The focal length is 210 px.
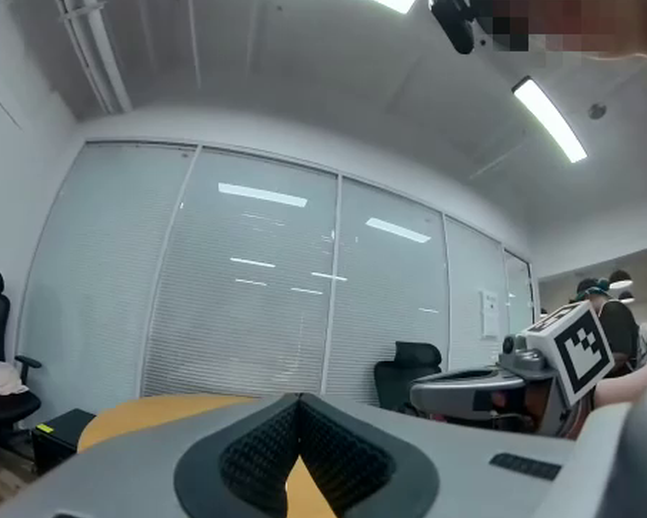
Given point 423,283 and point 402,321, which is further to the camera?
point 423,283

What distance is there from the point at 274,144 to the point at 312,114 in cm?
57.2

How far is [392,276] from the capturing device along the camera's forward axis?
1581 mm

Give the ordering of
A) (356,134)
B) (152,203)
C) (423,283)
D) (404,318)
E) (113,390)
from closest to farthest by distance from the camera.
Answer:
(113,390), (152,203), (404,318), (423,283), (356,134)

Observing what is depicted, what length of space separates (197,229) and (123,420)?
1.10 metres

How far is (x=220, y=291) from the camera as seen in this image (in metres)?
1.17

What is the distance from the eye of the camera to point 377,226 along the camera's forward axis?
1681 mm

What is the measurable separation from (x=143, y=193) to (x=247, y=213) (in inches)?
29.94

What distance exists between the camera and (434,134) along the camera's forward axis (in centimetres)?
241.7

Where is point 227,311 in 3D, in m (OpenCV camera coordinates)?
(-0.554, 0.299, 1.144)

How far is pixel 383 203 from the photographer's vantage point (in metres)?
1.78

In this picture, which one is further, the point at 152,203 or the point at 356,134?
the point at 356,134

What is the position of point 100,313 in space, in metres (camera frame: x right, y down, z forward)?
(-1.331, 0.280, 0.873)

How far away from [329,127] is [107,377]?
2548 mm

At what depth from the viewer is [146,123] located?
1333 mm

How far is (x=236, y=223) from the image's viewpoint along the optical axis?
1.33m

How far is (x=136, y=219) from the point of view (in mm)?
1116

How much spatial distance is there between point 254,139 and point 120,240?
4.046 feet

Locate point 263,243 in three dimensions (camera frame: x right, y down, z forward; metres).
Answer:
(-0.379, -0.106, 1.343)

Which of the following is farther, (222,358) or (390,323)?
(390,323)

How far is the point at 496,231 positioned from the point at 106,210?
3.81 metres

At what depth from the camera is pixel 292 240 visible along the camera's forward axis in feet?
4.63

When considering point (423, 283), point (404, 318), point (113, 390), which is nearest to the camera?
point (113, 390)
